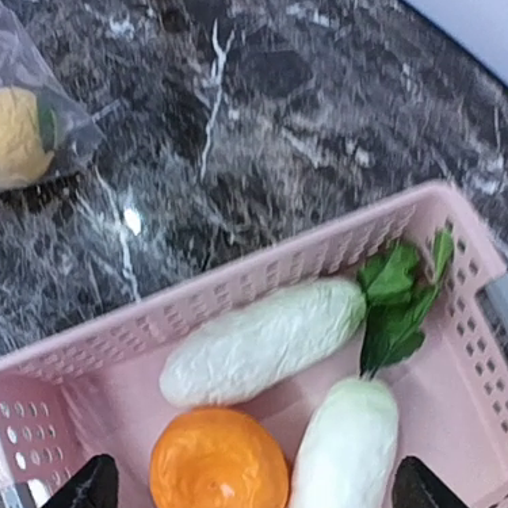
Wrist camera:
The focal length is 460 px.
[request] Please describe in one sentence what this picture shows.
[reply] A pink plastic basket holding two white, radish-like vegetables with green leaves and a round orange item rests on a dark marbled surface, with a yellow item in clear plastic nearby.
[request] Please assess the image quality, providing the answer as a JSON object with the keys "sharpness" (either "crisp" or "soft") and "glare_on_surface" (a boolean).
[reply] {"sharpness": "soft", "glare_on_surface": true}
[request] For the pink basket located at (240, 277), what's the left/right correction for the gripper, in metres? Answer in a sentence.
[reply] Lining my fingers up with the pink basket located at (240, 277) takes a sideways move of 0.008 meters left.
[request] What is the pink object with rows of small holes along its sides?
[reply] It is a plastic basket.
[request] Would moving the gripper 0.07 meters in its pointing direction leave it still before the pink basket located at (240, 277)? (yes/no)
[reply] Yes.
